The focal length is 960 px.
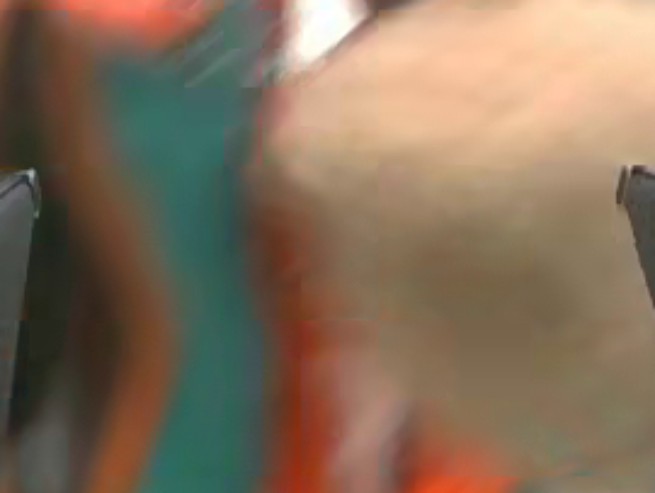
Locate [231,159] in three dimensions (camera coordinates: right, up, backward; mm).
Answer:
(-14, 13, -139)

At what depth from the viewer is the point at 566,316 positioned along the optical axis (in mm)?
122

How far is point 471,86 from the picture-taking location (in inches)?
4.92

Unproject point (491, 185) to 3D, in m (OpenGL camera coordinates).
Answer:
(0.020, 0.008, -0.118)

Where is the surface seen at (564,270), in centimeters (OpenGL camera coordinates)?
(2.8, -0.3, -12.0)

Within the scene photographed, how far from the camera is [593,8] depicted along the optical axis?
131 millimetres

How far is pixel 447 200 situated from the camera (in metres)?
0.120

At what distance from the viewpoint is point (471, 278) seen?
122mm

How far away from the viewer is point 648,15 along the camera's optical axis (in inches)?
5.09

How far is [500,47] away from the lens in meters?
0.128

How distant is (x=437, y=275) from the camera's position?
0.124 m

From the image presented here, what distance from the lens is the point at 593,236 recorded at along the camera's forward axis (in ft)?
0.393
